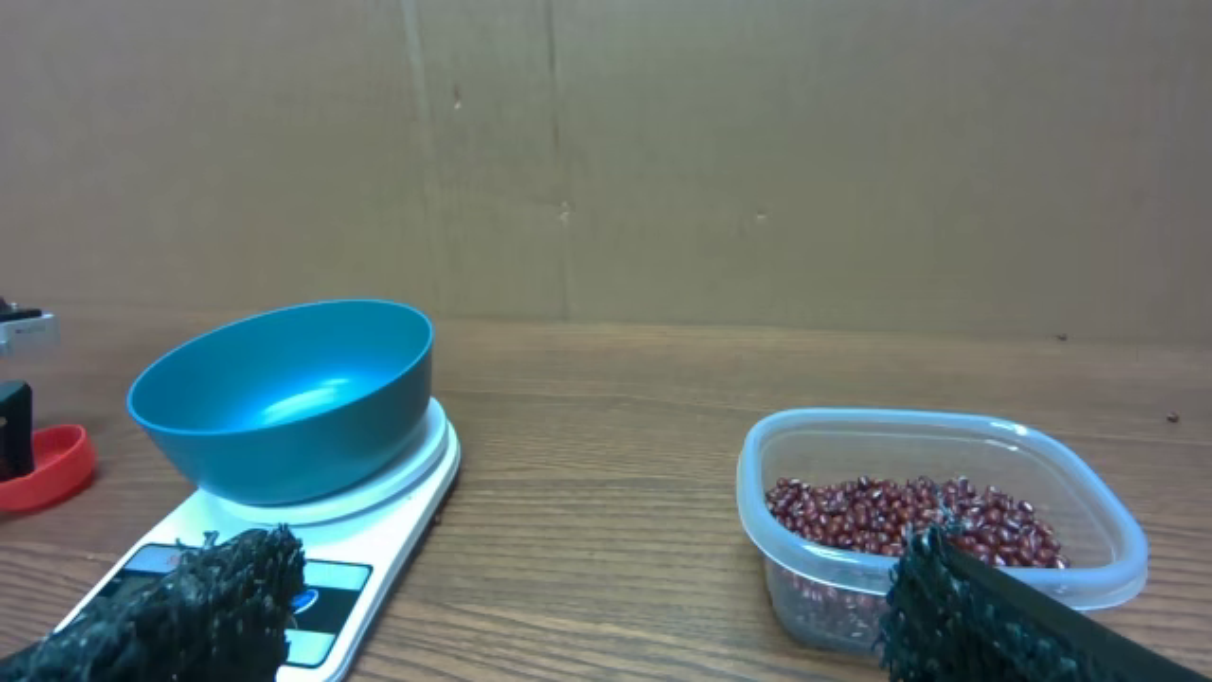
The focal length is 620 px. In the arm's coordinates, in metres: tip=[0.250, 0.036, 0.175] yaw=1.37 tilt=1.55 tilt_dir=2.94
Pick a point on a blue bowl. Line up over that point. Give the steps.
Blue bowl: at (267, 372)
Spot straight below the gripper: below the picture
Error right in the picture ≈ -0.240 m
Error up in the picture ≈ 0.303 m
Picture right, in the arm's axes = (cos(yaw), sin(yaw)) = (cos(1.37), sin(1.37)) = (0.199, 0.980)
Picture up, in the arm's axes = (-sin(yaw), cos(yaw)) = (-0.980, 0.199)
Move = error right × picture right + error up × picture up = -0.240 × (0.199, 0.980) + 0.303 × (-0.980, 0.199) = (-0.345, -0.175) m
New position = tip + move = (0.250, 0.036) + (-0.345, -0.175) = (-0.095, -0.139) m
Length of the move = √((-0.345)² + (-0.175)²) = 0.387 m
Lined up already (within 0.02 m)? 0.387 ≥ 0.02, so no
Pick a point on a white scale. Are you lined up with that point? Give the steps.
White scale: at (360, 529)
Spot straight below the gripper: below the picture
Error right in the picture ≈ -0.143 m
Error up in the picture ≈ 0.190 m
Picture right, in the arm's axes = (cos(yaw), sin(yaw)) = (cos(1.37), sin(1.37)) = (0.199, 0.980)
Picture up, in the arm's axes = (-sin(yaw), cos(yaw)) = (-0.980, 0.199)
Move = error right × picture right + error up × picture up = -0.143 × (0.199, 0.980) + 0.190 × (-0.980, 0.199) = (-0.215, -0.102) m
New position = tip + move = (0.250, 0.036) + (-0.215, -0.102) = (0.035, -0.066) m
Length of the move = √((-0.215)² + (-0.102)²) = 0.238 m
Lined up (within 0.02 m)? 0.238 ≥ 0.02, so no
